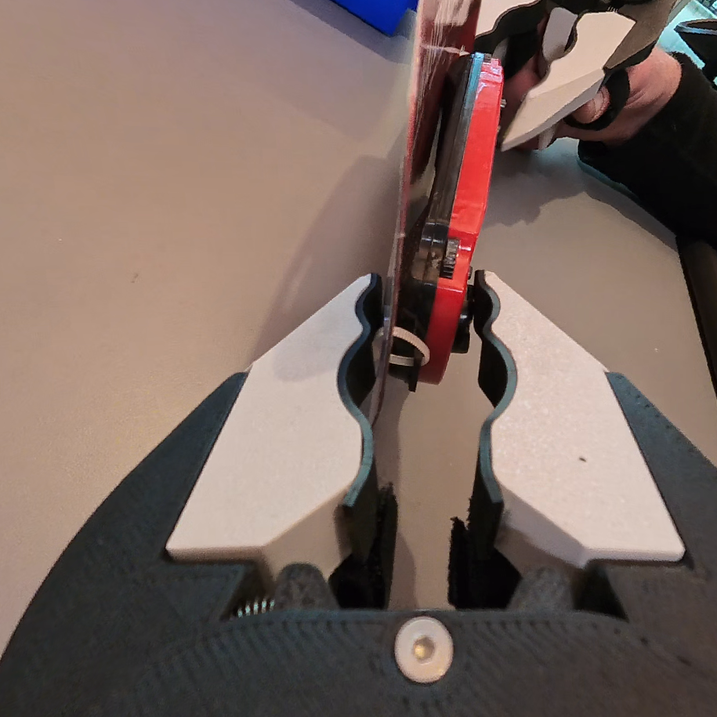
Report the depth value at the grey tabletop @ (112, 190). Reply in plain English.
Depth: 19 cm.
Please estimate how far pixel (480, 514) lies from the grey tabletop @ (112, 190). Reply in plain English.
They're about 18 cm apart.
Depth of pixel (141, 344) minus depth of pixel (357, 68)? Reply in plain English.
-12 cm, approximately.
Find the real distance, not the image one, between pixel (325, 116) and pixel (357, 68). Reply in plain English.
approx 6 cm
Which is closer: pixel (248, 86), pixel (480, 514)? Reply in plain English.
Pixel (480, 514) is in front.
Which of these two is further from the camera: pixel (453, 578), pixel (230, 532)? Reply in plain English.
Pixel (453, 578) is more distant.
